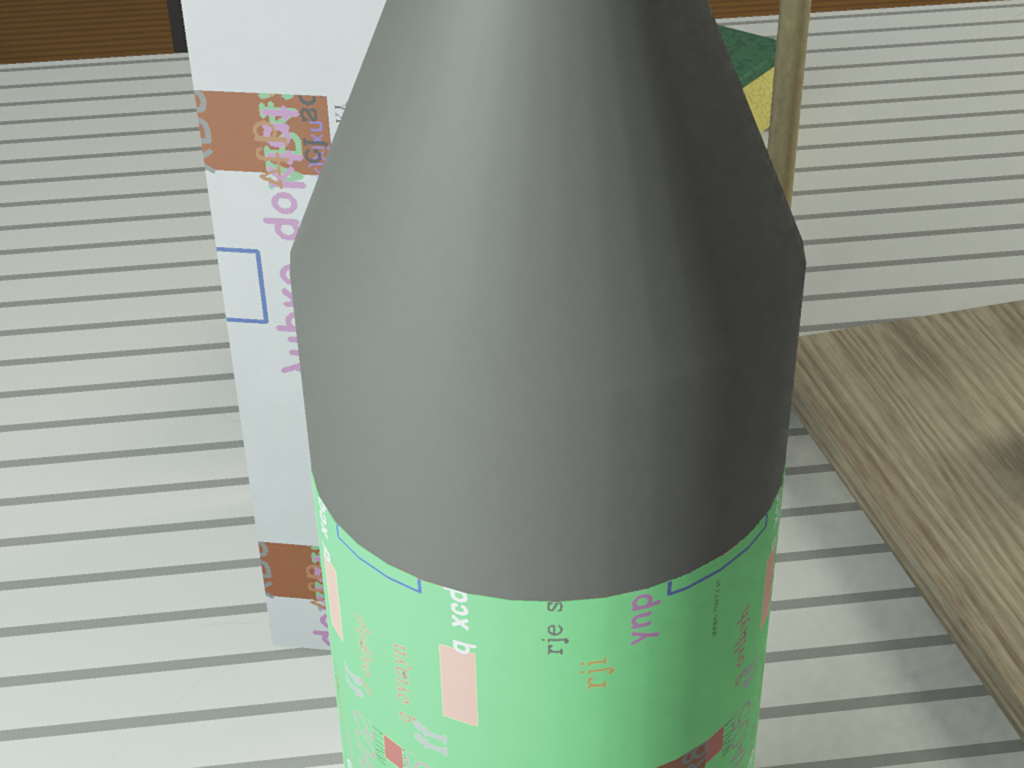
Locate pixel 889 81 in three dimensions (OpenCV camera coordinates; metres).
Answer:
(0.171, -0.137, 0.720)

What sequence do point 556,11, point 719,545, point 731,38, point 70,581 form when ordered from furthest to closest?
point 731,38, point 70,581, point 719,545, point 556,11

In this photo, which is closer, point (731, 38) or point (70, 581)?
point (70, 581)

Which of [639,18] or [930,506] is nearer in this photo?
[639,18]

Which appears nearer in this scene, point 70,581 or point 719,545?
point 719,545

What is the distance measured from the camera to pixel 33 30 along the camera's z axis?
3.090 meters

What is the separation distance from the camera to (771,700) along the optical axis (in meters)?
0.411

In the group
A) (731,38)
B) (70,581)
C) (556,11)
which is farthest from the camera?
(731,38)

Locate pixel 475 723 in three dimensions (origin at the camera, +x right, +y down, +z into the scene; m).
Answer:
(-0.006, 0.052, 0.242)

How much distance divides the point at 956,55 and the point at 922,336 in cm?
26.3

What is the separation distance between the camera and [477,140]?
0.199 m

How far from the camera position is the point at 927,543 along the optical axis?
0.444 m

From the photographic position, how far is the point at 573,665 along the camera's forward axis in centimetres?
23.2

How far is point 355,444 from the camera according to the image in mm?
224

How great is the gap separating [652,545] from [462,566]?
0.027 metres

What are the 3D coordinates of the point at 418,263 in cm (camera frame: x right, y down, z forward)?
(-1.2, -1.6, 20.5)

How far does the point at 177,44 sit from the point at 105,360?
202.6 cm

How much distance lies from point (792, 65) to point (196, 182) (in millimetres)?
280

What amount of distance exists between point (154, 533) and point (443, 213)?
0.957ft

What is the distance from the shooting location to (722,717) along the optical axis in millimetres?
255

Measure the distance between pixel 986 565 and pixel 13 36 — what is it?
9.642 ft

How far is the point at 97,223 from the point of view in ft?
2.045

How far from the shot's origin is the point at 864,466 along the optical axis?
47.3 centimetres
